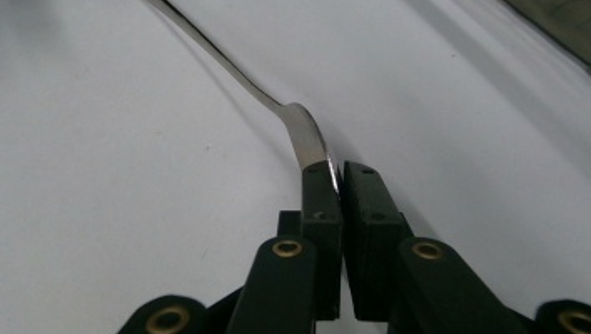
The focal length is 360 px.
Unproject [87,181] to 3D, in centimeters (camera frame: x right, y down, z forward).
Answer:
(-8.0, 0.5, 13.9)

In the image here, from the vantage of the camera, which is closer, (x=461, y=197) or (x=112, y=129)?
(x=461, y=197)

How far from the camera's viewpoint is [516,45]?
0.136m

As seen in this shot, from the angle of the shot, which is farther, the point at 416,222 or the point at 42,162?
the point at 42,162

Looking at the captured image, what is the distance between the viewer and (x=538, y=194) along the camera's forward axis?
113 mm

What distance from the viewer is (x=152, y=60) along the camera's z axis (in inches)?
6.30

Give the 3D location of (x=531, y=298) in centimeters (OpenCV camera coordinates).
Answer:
(6.7, 3.7, 10.2)

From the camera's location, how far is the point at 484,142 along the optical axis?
12.3cm

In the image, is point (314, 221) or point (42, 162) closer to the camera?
point (314, 221)

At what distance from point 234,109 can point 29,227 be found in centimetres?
8.8

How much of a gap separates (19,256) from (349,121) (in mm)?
128

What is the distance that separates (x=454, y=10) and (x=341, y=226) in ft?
0.394

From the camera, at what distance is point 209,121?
0.467 ft

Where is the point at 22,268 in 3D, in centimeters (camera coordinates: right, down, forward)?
(-9.6, 3.6, 12.8)

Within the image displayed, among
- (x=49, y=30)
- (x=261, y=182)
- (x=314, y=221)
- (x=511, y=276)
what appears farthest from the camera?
(x=49, y=30)

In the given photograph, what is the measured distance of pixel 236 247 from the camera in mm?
120

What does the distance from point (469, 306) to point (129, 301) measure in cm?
10.5

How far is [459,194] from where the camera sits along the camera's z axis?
0.383ft

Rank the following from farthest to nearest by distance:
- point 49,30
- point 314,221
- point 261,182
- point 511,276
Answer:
1. point 49,30
2. point 261,182
3. point 511,276
4. point 314,221

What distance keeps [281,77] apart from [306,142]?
0.038 m

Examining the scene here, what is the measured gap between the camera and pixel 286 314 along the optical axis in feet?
0.169

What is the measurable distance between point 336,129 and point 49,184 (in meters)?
0.113

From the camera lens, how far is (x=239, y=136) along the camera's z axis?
0.138 m
